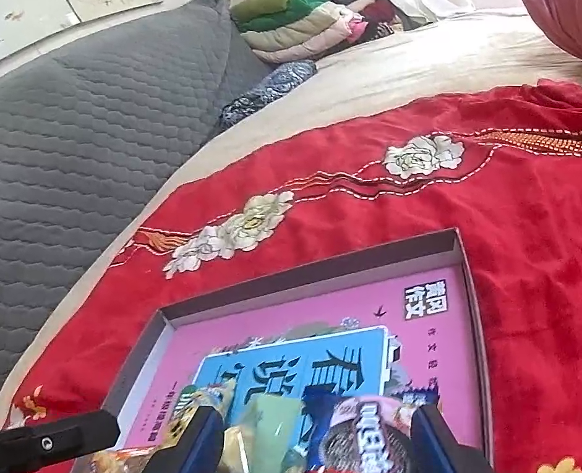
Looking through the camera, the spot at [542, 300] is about 19.2 cm away.
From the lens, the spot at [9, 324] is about 60.8 cm away.
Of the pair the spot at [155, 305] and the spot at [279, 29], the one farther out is the spot at [279, 29].
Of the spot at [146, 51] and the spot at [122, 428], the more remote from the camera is the spot at [146, 51].
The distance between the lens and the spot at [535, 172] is 28.9 cm.
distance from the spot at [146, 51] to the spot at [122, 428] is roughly 129.1 cm
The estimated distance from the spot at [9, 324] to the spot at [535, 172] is 88.4 cm.
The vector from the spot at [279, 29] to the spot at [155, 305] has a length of 168.3 cm.
